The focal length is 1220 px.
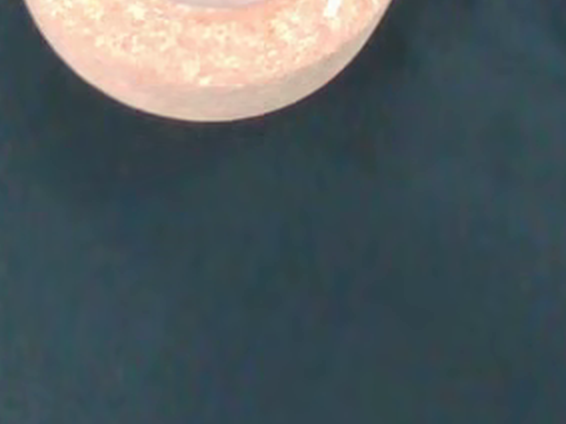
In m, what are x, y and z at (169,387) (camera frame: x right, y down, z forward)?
(-0.022, 0.033, 0.234)

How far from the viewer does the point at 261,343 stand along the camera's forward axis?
0.777 ft

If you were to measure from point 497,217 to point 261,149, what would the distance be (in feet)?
0.16

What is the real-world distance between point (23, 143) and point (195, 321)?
4.8 centimetres

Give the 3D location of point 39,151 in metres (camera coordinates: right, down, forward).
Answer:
(-0.048, -0.012, 0.238)

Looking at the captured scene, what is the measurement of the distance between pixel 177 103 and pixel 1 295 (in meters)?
0.05

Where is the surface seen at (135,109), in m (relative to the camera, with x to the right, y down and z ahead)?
(-0.029, -0.021, 0.241)

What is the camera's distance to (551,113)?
0.25 meters

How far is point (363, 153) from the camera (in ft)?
0.80

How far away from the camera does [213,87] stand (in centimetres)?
21.7

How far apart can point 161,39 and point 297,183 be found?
0.148 ft

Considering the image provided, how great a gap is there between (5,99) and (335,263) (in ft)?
0.24

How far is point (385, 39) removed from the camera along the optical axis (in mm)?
249

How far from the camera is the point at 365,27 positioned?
8.61 inches

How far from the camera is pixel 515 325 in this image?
0.24 m

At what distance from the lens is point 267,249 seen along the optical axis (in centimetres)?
24.0

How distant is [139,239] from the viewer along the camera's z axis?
0.24m
